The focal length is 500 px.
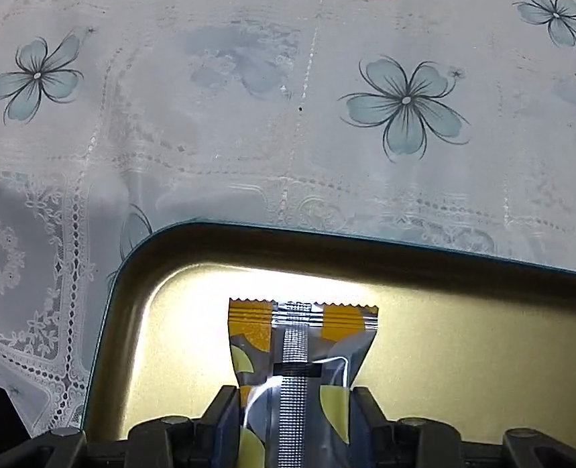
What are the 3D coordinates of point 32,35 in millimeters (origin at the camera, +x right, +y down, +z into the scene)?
(-192, -154, 321)

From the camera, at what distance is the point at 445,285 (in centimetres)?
23.5

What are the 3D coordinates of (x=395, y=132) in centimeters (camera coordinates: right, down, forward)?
(6.1, -5.9, 28.0)

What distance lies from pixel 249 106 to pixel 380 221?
10.3cm

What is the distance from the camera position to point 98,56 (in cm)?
30.6

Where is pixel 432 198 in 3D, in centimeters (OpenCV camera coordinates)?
(7.8, -2.0, 26.3)

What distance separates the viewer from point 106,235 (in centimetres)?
26.4

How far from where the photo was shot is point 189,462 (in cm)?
9.9

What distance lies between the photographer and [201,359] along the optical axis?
225 mm

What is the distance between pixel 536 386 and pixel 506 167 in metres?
0.127

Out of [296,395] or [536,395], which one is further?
[536,395]

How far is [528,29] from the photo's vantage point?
324 millimetres

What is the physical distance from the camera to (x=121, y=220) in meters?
0.261

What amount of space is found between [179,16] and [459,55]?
19.2 centimetres

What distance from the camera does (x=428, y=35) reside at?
12.34 inches

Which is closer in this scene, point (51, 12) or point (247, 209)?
point (247, 209)

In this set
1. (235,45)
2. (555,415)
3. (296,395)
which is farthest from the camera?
(235,45)

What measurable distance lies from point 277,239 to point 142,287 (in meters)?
0.069

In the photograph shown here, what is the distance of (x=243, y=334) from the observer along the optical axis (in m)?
0.155

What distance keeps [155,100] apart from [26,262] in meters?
0.126

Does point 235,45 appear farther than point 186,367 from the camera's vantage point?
Yes

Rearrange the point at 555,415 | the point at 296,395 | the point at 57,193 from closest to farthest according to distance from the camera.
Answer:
the point at 296,395, the point at 555,415, the point at 57,193

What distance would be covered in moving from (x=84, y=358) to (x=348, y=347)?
0.583 ft
